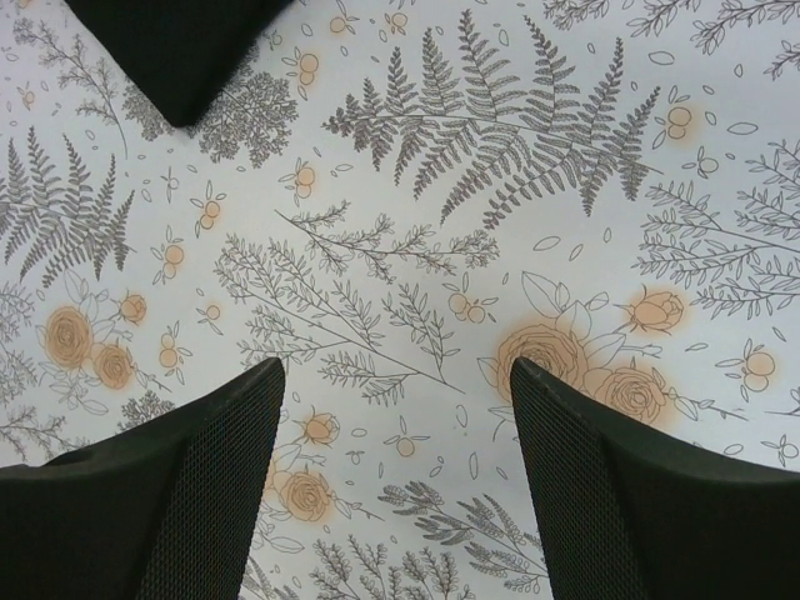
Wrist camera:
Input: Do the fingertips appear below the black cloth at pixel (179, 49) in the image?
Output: Yes.
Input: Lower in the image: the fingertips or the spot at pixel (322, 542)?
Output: In the image, the spot at pixel (322, 542) appears lower than the fingertips.
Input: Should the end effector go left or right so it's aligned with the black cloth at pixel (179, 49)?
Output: Left, that's it.
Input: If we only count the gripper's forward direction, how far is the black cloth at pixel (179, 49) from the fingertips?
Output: Estimated 20.5 cm.
